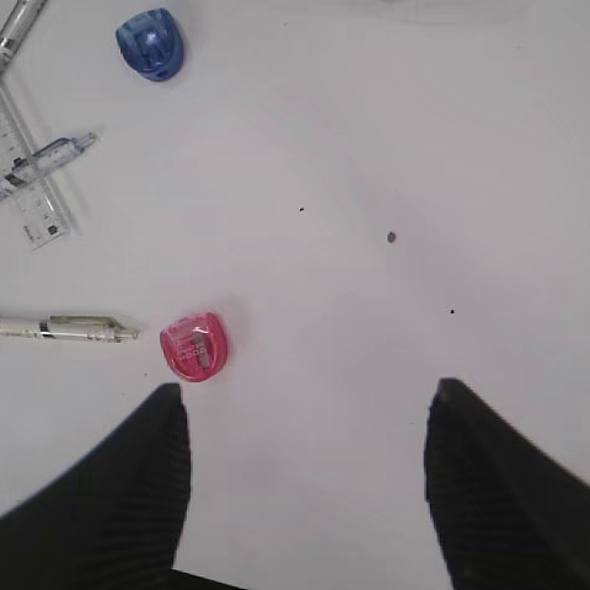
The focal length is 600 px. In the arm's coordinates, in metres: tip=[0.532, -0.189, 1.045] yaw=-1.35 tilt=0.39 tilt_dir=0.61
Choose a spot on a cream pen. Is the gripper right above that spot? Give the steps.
Cream pen: at (31, 327)
Going straight down, the gripper lands at: (360, 286)
Gap right in the picture ≈ -0.212 m
Gap up in the picture ≈ -0.027 m
Picture right, in the arm's axes = (cos(yaw), sin(yaw)) = (cos(-1.35), sin(-1.35)) = (0.219, -0.976)
Picture up, in the arm's axes = (-sin(yaw), cos(yaw)) = (0.976, 0.219)
Move = gap right × picture right + gap up × picture up = -0.212 × (0.219, -0.976) + (-0.027) × (0.976, 0.219) = (-0.073, 0.201) m
Target = tip + move = (0.532, -0.189) + (-0.073, 0.201) = (0.459, 0.012) m
Distance to move = √((-0.073)² + 0.201²) = 0.214 m
Lined up (within 0.02 m)? 0.214 ≥ 0.02, so no
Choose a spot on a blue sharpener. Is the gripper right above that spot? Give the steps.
Blue sharpener: at (150, 42)
Going straight down, the gripper lands at: (360, 286)
Gap right in the picture ≈ -0.130 m
Gap up in the picture ≈ 0.151 m
Picture right, in the arm's axes = (cos(yaw), sin(yaw)) = (cos(-1.35), sin(-1.35)) = (0.219, -0.976)
Picture up, in the arm's axes = (-sin(yaw), cos(yaw)) = (0.976, 0.219)
Move = gap right × picture right + gap up × picture up = -0.130 × (0.219, -0.976) + 0.151 × (0.976, 0.219) = (0.119, 0.160) m
Target = tip + move = (0.532, -0.189) + (0.119, 0.160) = (0.651, -0.029) m
Distance to move = √(0.119² + 0.160²) = 0.199 m
Lined up (within 0.02 m)? 0.199 ≥ 0.02, so no
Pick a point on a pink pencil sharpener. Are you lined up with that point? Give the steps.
Pink pencil sharpener: at (194, 346)
Going straight down, the gripper lands at: (360, 286)
Gap right in the picture ≈ -0.101 m
Gap up in the picture ≈ -0.036 m
Picture right, in the arm's axes = (cos(yaw), sin(yaw)) = (cos(-1.35), sin(-1.35)) = (0.219, -0.976)
Picture up, in the arm's axes = (-sin(yaw), cos(yaw)) = (0.976, 0.219)
Move = gap right × picture right + gap up × picture up = -0.101 × (0.219, -0.976) + (-0.036) × (0.976, 0.219) = (-0.057, 0.091) m
Target = tip + move = (0.532, -0.189) + (-0.057, 0.091) = (0.475, -0.098) m
Distance to move = √((-0.057)² + 0.091²) = 0.107 m
Lined up (within 0.02 m)? 0.107 ≥ 0.02, so no
